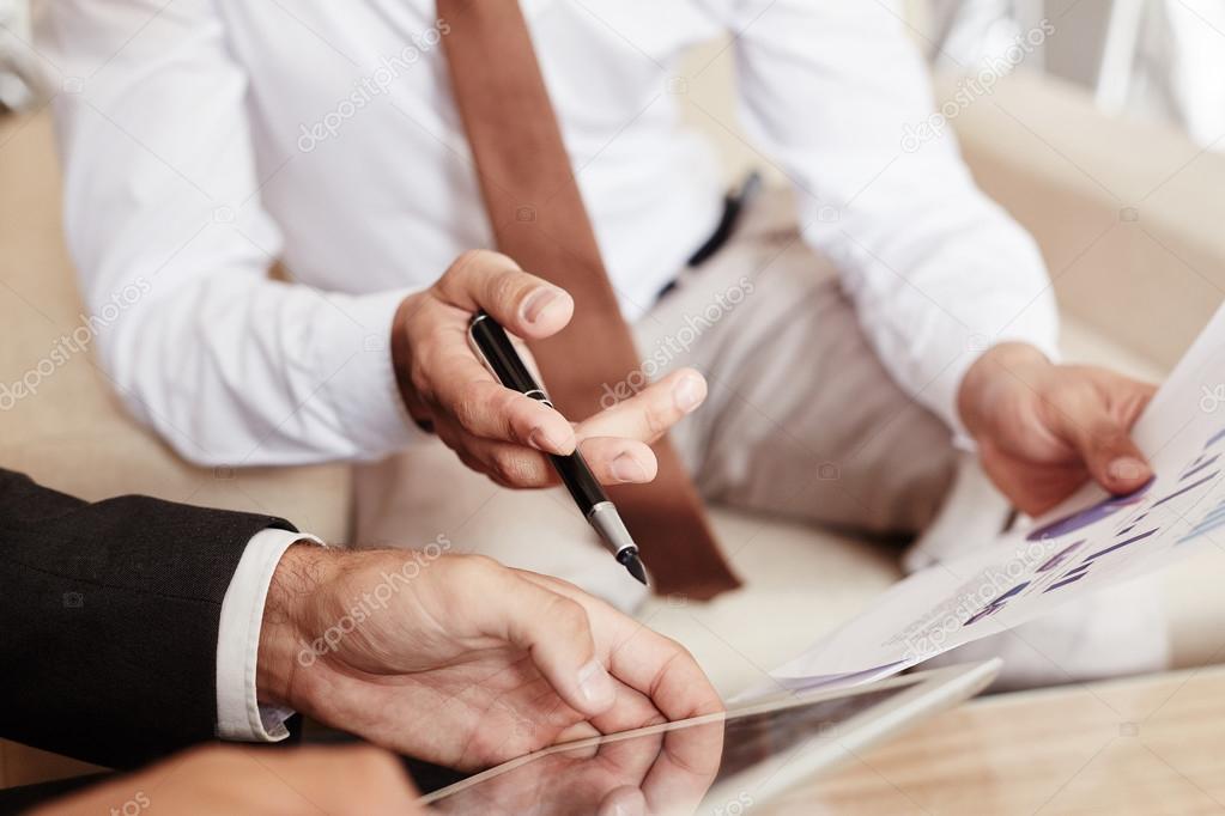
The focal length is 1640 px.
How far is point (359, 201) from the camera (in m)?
0.962
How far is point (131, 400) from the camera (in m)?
0.888
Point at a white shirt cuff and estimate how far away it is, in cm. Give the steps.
Location: (247, 643)
Endpoints: (238, 738), (261, 530)
Apparent size = sqrt((261 - 238)^2 + (738 - 530)^2) = 209 px
Physical size: about 8.3 cm
Depth = focal length * physical size / apparent size = 1640 * 8.3 / 209 = 65.1 cm
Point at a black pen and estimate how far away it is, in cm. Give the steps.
Location: (564, 467)
Endpoints: (475, 315), (644, 582)
Apparent size = sqrt((644 - 475)^2 + (582 - 315)^2) = 316 px
Physical size: about 12.5 cm
Depth = focal length * physical size / apparent size = 1640 * 12.5 / 316 = 64.9 cm
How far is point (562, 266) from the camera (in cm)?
88.5
